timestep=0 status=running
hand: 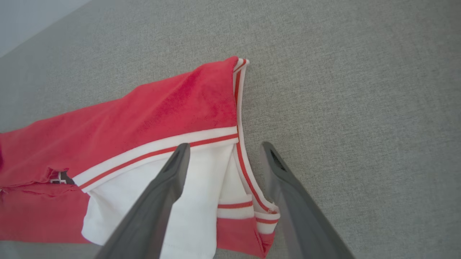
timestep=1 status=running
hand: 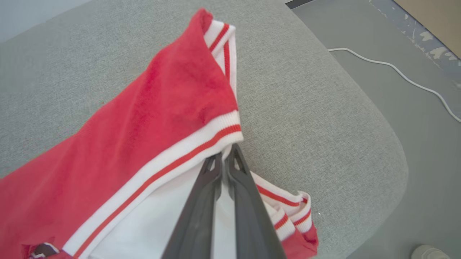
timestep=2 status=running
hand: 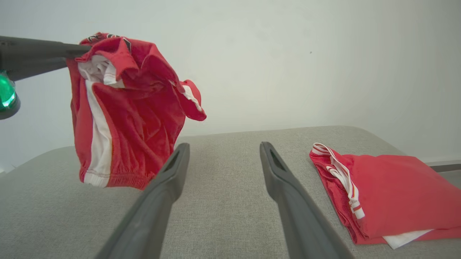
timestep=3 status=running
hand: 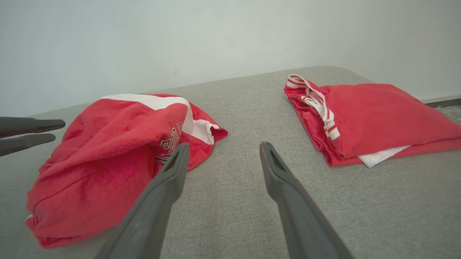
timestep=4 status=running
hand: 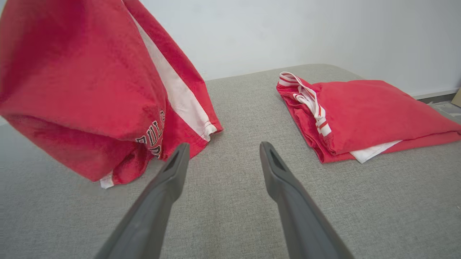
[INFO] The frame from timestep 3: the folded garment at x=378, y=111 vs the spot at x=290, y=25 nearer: The folded garment at x=378, y=111
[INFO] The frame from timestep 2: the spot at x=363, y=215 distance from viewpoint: 0.20 meters
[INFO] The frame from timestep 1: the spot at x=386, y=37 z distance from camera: 0.60 meters
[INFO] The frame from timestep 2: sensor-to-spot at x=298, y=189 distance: 0.08 meters
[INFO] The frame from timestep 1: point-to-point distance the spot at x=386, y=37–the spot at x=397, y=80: 0.17 meters
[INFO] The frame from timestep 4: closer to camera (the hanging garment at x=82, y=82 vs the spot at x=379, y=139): The hanging garment at x=82, y=82
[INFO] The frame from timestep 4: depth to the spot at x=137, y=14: 0.17 meters
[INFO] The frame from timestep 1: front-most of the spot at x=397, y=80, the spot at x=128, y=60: The spot at x=128, y=60
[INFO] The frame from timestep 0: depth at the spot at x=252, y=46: 0.17 meters
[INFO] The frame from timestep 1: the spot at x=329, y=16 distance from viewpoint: 0.64 meters
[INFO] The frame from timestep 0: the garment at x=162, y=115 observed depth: 0.16 meters
